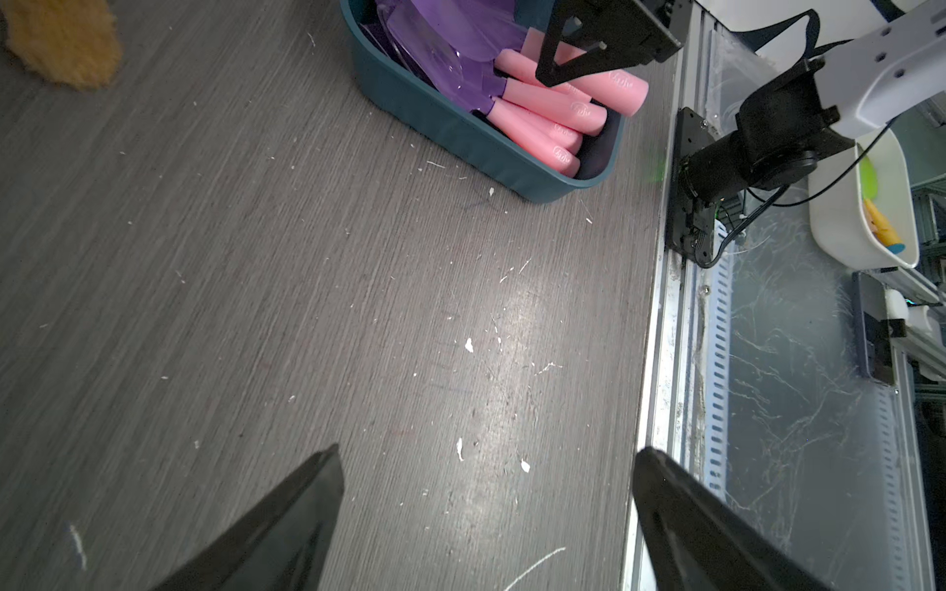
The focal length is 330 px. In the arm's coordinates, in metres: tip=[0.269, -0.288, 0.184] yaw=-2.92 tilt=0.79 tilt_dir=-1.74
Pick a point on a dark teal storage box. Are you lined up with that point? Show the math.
Dark teal storage box: at (395, 91)
Where the gripper would land, going straight down: (401, 411)
Gap right in the picture ≈ -0.023 m
Gap up in the picture ≈ 0.221 m
Picture right, in the arm's axes = (cos(yaw), sin(yaw)) = (cos(-2.92), sin(-2.92)) = (-0.976, -0.220)
Picture up, in the arm's axes = (-sin(yaw), cos(yaw)) = (0.220, -0.976)
Move = gap right * picture right + gap up * picture up = -0.023 * (-0.976, -0.220) + 0.221 * (0.220, -0.976) = (0.071, -0.211) m
Goal = tip + move = (0.269, -0.288) + (0.071, -0.211) = (0.340, -0.499) m
Length of the move = sqrt(0.071^2 + (-0.211)^2) = 0.223 m
Lined up (within 0.02 m)? 0.223 >= 0.02, so no
